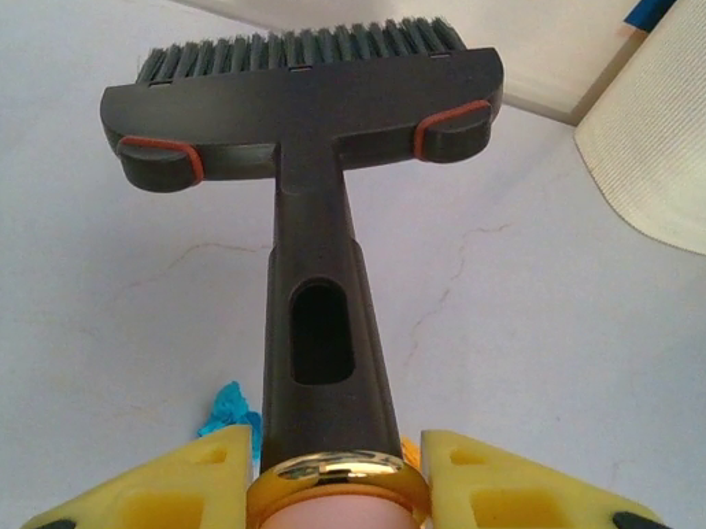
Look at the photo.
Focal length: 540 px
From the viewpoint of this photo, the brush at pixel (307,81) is 7.4 inches away.
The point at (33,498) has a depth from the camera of 8.7 inches.
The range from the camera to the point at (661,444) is 16.1 inches.
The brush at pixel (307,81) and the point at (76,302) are 7.1 inches apart.
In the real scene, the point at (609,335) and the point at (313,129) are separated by 15.5 inches, point to point.
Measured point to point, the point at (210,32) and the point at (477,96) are 15.4 inches apart.
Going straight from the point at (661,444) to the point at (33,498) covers 16.2 inches.
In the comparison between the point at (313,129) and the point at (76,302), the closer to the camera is the point at (313,129).
